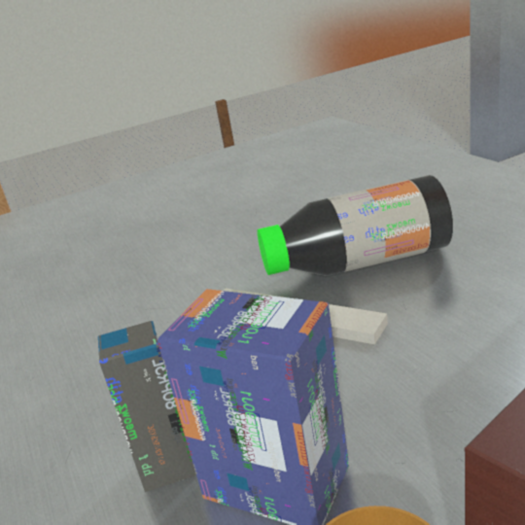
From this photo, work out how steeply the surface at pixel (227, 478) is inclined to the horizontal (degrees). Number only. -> 90
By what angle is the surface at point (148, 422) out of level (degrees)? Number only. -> 90
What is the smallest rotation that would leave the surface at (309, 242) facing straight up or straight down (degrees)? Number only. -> 68
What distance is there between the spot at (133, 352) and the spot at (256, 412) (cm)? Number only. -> 5.2
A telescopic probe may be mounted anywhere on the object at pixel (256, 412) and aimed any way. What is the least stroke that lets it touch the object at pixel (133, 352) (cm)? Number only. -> 0.9
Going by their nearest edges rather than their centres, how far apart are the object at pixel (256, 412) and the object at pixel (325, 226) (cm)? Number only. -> 12.3
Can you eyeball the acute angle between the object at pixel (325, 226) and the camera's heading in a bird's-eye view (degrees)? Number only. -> 83
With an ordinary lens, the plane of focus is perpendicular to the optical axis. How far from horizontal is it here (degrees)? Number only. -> 63
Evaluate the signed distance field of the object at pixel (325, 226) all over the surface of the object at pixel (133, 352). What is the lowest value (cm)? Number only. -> 12.8
